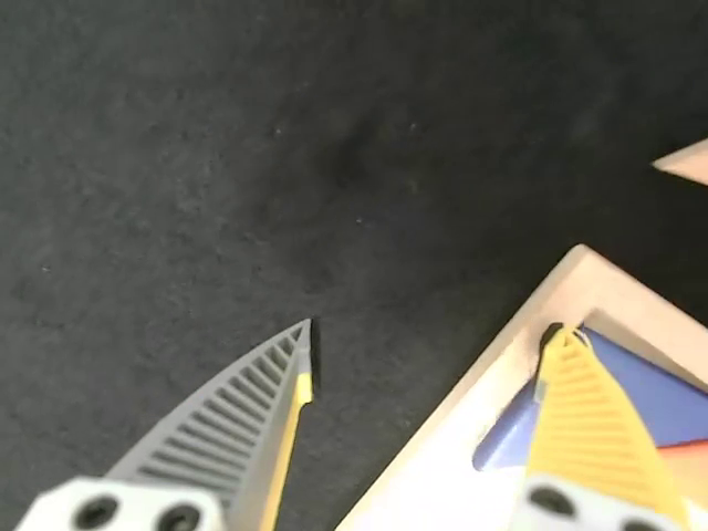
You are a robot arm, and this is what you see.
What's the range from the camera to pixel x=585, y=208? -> Approximately 111 mm.
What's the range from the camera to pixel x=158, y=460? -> Approximately 82 mm.
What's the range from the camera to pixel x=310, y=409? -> Approximately 138 mm.
